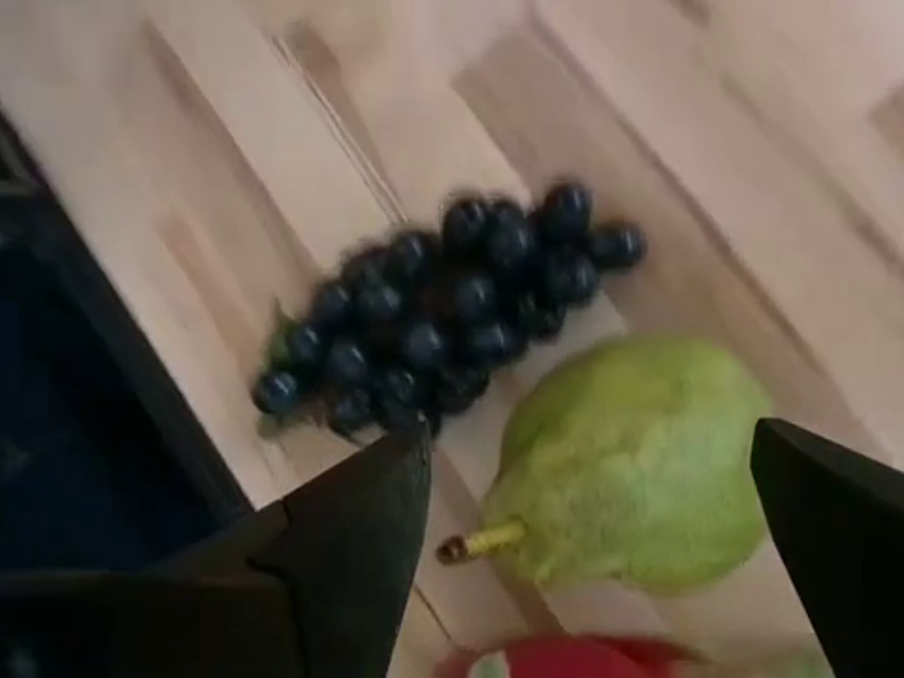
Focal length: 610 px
Input: Planning a pinch grasp on the fruit at x=616, y=245: how wide is it? Answer in a sentence.
Output: The width across the fruit at x=616, y=245 works out to 1.8 cm.
Input: What distance separates the fruit at x=616, y=245 from the camera? Answer in a sentence.
Output: In camera coordinates, the fruit at x=616, y=245 has a depth of 18.8 cm.
Input: Tell me the distance from the camera to the pear at x=620, y=500. Answer in a sentence.
Output: Along the camera's viewing axis, the pear at x=620, y=500 is 14.5 cm out.
Input: Please determine how far apart the fruit at x=616, y=245 and the pear at x=620, y=500 are. Answer in a sentence.
Output: The straight-line distance between the fruit at x=616, y=245 and the pear at x=620, y=500 is 8.0 cm.
